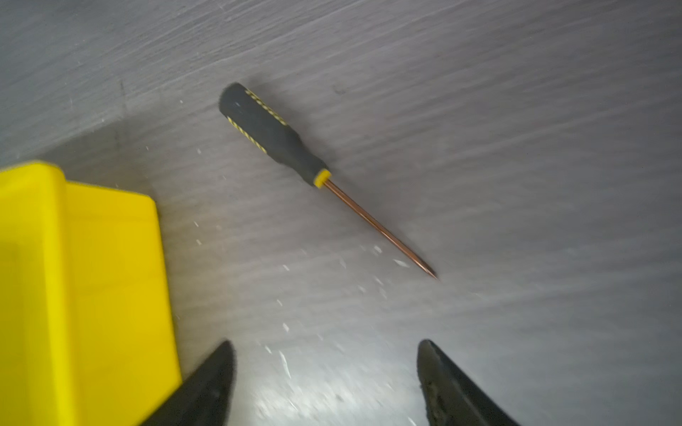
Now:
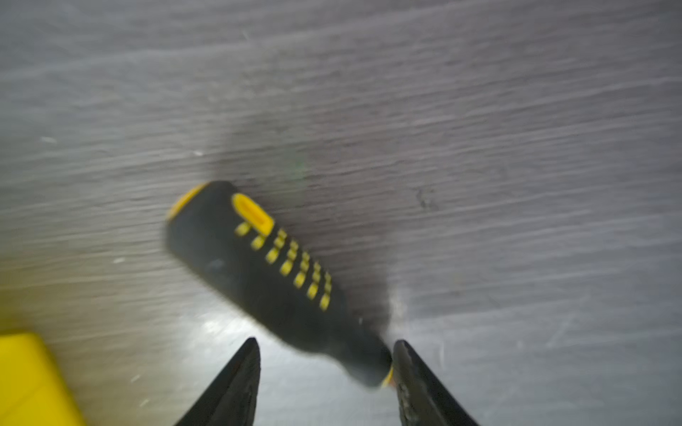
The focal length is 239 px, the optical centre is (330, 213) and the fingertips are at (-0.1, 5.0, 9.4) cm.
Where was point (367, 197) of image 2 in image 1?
[310, 95]
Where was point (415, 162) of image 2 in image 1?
[329, 74]
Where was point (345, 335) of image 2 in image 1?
[301, 159]
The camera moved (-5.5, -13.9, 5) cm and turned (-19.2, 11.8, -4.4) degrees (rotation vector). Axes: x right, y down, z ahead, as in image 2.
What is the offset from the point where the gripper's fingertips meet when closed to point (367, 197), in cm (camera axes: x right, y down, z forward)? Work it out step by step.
Match in image 1: (310, 95)
Lens distortion: small
With the camera's turn undone = (310, 95) rotated by (19.2, -11.8, 4.4) degrees = (261, -43)
Disparity in y = -43 - 197 = -240 px
Pixels from centre = -43 - 213 = -256 px
Depth = (focal length * move down - pixels from centre * move ahead) / disparity = (239 * (-13.9) - (-256) * 5) / (-240) = (-3322.1 - (-1280)) / (-240) = -2042.1 / (-240) = 8.5 cm
Right of the camera = (x - centre x) * depth / focal length = (367 - 330) * 8.5 / 239 = 1.3 cm
Down from the camera = (y - centre y) * depth / focal length = (197 - 213) * 8.5 / 239 = -0.6 cm
From the fingertips = (right, down, depth) - fingertips = (1.3, -0.6, 8.5) - (-0.1, 5.0, 9.4) = (1.4, -5.6, -0.9) cm
If I closed now, would that point be between the fingertips? no
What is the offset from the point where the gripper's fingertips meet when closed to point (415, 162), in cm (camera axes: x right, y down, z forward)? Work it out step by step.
Match in image 1: (329, 74)
Lens distortion: small
With the camera's turn undone = (329, 74) rotated by (19.2, -11.8, 4.4) degrees = (288, -73)
Disparity in y = -73 - 162 = -235 px
Pixels from centre = -73 - 213 = -286 px
Depth = (focal length * move down - pixels from centre * move ahead) / disparity = (239 * (-13.9) - (-286) * 5) / (-235) = (-3322.1 - (-1430)) / (-235) = -1892.1 / (-235) = 8.1 cm
Right of the camera = (x - centre x) * depth / focal length = (415 - 330) * 8.1 / 239 = 2.9 cm
Down from the camera = (y - centre y) * depth / focal length = (162 - 213) * 8.1 / 239 = -1.7 cm
From the fingertips = (right, down, depth) - fingertips = (2.9, -1.7, 8.1) - (-0.1, 5.0, 9.4) = (3.0, -6.7, -1.3) cm
If I closed now, would that point be between the fingertips? no
